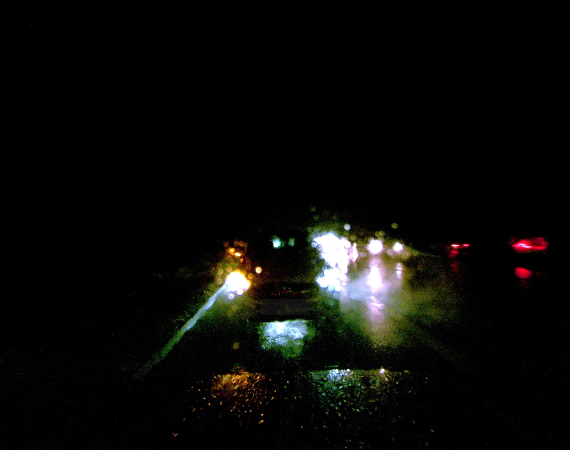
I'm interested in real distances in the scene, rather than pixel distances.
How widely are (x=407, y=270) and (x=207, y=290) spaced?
858 centimetres

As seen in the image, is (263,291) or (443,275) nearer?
(263,291)

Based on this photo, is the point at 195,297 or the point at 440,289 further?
the point at 195,297

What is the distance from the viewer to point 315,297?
374cm

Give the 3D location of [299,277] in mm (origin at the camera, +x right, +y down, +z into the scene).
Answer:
(222, 828, 4044)

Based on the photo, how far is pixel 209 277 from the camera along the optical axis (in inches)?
356

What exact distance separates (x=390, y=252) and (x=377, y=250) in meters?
0.80

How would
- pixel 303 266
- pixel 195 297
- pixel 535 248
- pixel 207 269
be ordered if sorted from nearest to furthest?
pixel 303 266 < pixel 195 297 < pixel 207 269 < pixel 535 248

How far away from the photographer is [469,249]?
2516cm

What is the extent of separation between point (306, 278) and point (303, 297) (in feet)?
1.16

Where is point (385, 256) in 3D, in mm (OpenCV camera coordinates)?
(6205, 1956, 15629)

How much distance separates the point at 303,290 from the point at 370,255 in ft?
44.7

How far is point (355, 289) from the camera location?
7034mm

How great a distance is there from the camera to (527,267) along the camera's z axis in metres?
11.5

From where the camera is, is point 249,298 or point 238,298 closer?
point 249,298

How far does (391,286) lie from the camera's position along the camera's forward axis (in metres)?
5.22

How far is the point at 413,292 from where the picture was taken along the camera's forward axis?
6.88 meters

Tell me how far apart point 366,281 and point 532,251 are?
55.3ft

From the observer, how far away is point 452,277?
4.01 metres

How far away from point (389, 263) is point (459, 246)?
1542 cm

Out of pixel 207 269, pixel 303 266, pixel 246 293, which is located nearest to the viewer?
pixel 246 293

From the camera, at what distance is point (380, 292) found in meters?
6.06

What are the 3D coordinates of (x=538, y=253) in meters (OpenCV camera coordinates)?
(15.96, 1.77, 15.42)
